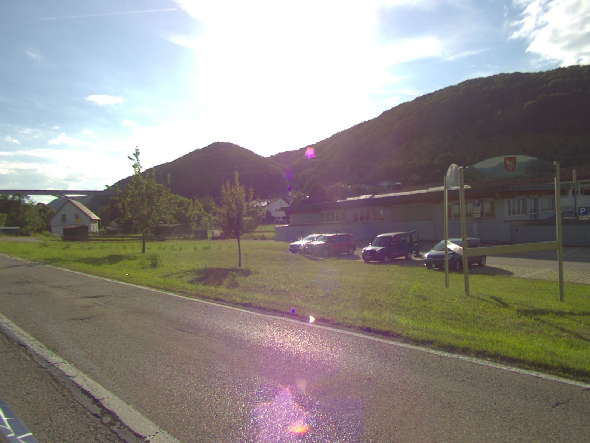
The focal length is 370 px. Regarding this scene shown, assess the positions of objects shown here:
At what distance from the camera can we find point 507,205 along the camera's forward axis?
3220 cm

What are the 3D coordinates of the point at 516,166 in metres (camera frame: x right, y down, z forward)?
(5.51, -1.33, 9.28)

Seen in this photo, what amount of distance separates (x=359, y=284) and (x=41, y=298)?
311 inches

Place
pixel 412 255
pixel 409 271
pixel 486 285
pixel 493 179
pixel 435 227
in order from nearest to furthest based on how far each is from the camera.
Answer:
pixel 493 179 < pixel 486 285 < pixel 409 271 < pixel 412 255 < pixel 435 227

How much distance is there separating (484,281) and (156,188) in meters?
21.0

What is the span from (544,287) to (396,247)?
37.1 ft

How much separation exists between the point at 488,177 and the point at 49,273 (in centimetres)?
1318

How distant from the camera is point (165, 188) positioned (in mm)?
24229

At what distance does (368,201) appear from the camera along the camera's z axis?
4236 cm

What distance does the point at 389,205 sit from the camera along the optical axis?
41.3m

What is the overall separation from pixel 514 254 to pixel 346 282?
2041 cm

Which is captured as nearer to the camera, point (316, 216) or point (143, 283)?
point (143, 283)

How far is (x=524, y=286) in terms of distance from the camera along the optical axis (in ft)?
42.4

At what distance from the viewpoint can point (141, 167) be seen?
25.5m

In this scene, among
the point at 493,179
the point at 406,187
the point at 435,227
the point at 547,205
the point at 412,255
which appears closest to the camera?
the point at 493,179

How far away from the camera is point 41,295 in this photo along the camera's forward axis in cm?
780

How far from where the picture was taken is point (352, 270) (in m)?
19.3

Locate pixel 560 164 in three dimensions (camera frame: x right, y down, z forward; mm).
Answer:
(6659, -1377, 9392)

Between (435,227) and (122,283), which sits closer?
(122,283)

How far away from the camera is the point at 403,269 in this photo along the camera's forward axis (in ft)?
65.1

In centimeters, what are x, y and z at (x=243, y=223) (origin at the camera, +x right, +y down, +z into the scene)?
(-243, 11, 1712)

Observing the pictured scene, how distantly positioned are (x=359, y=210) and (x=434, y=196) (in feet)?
34.4
